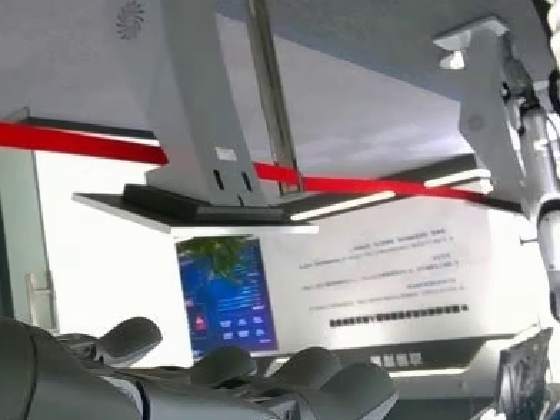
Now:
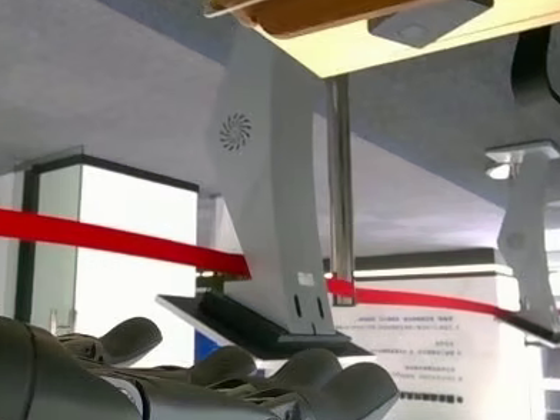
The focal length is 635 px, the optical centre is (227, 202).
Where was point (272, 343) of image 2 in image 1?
[192, 216]
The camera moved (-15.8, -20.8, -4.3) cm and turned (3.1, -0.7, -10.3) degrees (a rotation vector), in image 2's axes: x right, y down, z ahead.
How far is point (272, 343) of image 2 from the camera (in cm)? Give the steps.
Same point in image 1: (192, 216)
Lens distortion: small
With the camera's turn undone = (192, 216) rotated by (-3.1, 0.7, 10.3) degrees = (195, 244)
Parallax in y = 244 - 343 = -99 px
Pixels from centre = 244 - 202 = 42 px
Depth = (focal length * move down - pixels from centre * move ahead) / parallax = (635 * (-20.8) - 42 * (-4.3)) / (-99) = (-13208 - (-180.6)) / (-99) = -13027.4 / (-99) = 131.6 cm
